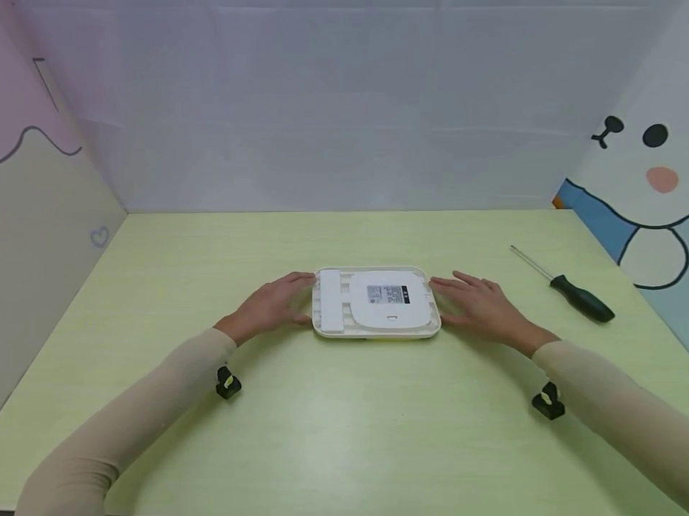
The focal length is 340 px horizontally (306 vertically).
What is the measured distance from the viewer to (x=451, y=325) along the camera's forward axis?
0.543 metres

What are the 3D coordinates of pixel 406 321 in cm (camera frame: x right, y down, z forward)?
(9.4, 10.8, 54.1)

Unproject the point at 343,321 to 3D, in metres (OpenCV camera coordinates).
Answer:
(-0.002, 0.110, 0.538)

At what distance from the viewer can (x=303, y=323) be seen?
0.521 metres

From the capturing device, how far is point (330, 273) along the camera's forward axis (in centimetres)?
60.6

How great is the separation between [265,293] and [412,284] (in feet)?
0.815

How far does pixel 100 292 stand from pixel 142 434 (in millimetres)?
362

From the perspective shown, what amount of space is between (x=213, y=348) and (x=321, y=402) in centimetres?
16.7

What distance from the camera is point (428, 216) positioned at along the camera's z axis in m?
0.714

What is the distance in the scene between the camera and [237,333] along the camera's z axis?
43.7 cm

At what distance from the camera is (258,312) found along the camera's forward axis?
0.467 metres

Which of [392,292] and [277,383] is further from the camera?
[392,292]

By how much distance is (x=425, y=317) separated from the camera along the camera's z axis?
548 mm

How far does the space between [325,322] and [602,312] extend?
0.424 m

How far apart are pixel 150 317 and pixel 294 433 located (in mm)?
331

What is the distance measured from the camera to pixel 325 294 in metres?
0.570

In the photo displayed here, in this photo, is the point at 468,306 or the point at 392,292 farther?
the point at 392,292

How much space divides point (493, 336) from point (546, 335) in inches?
2.44

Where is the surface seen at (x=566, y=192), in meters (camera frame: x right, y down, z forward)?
(0.453, -0.150, 0.758)

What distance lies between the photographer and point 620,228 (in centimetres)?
67.4
